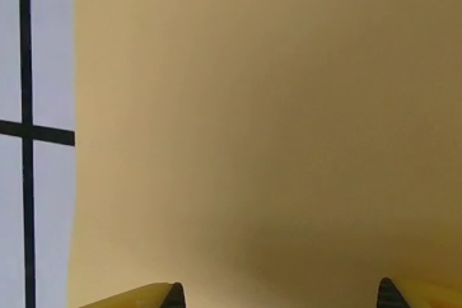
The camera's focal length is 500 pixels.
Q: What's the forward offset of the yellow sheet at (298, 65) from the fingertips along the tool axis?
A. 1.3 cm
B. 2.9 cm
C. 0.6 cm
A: B.
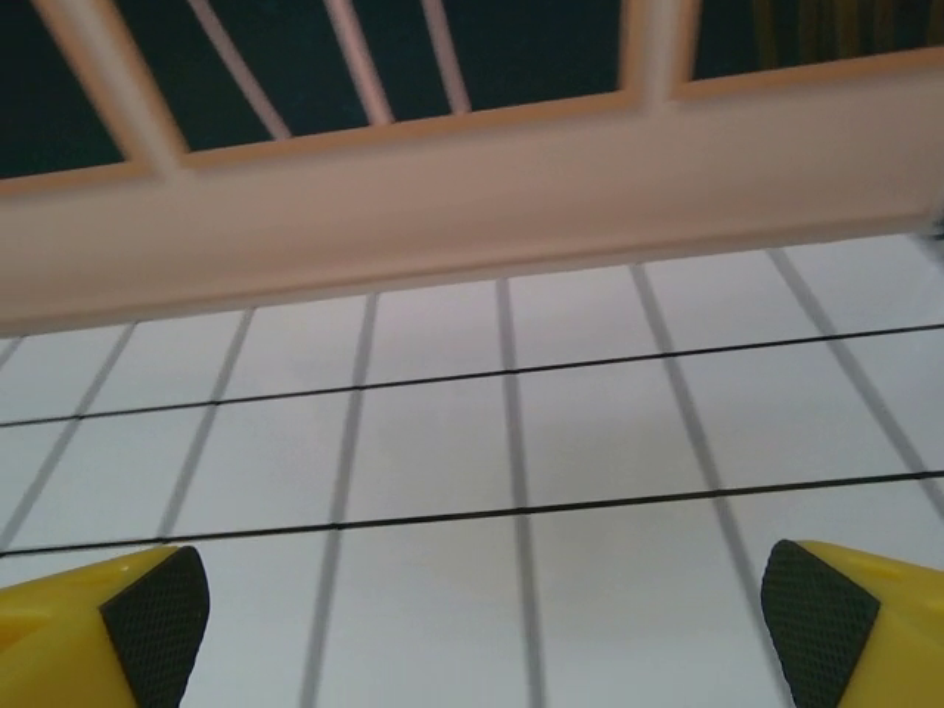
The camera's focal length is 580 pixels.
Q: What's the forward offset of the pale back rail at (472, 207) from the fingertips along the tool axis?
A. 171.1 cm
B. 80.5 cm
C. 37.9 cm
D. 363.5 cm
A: C.
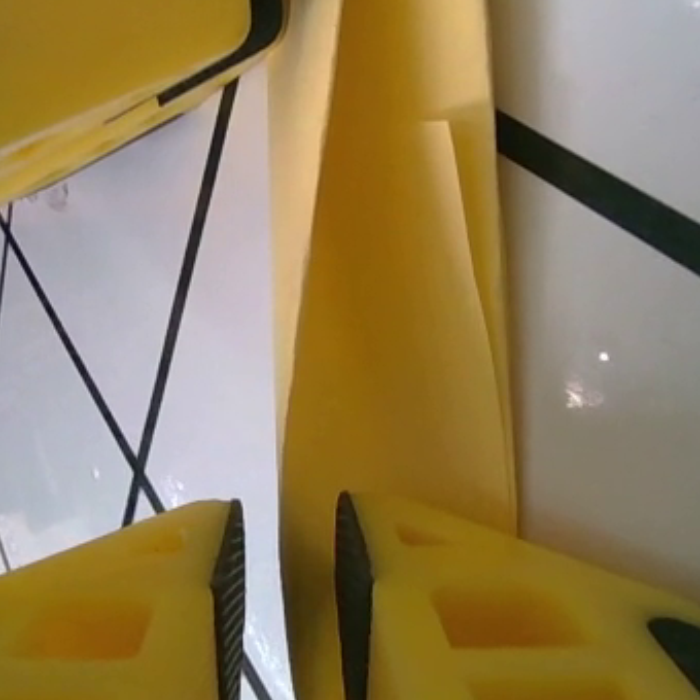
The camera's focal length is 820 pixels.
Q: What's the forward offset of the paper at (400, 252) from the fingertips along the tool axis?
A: 1.6 cm
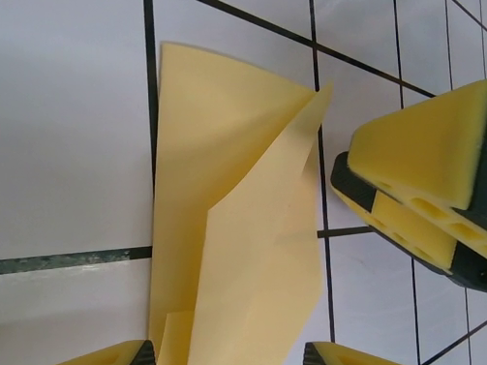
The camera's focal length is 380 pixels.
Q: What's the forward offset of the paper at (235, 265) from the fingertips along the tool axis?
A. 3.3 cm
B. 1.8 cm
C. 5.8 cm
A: C.
